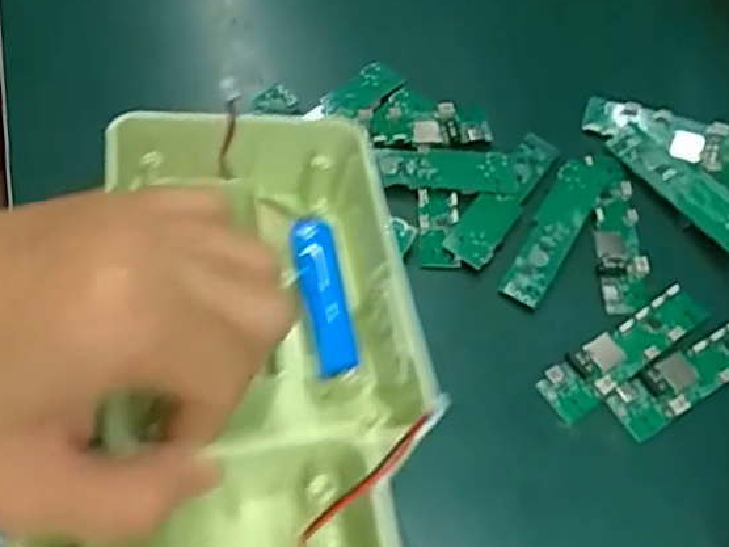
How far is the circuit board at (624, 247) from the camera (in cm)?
42.6
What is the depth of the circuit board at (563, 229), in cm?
42.8
